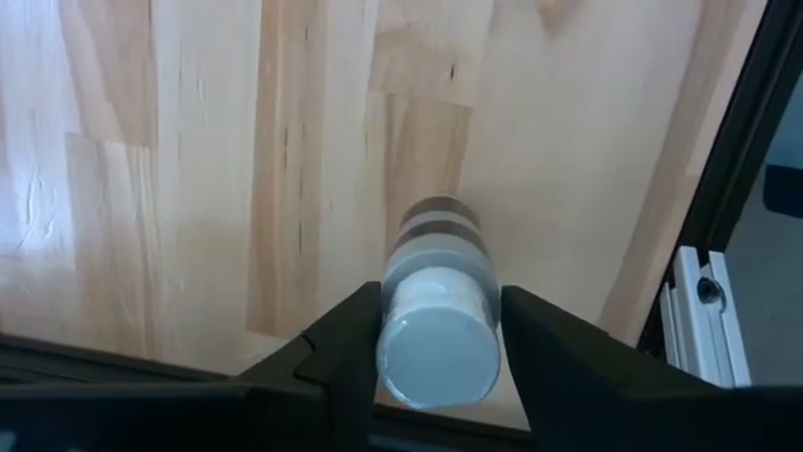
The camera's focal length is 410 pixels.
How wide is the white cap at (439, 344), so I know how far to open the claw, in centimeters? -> 2.5
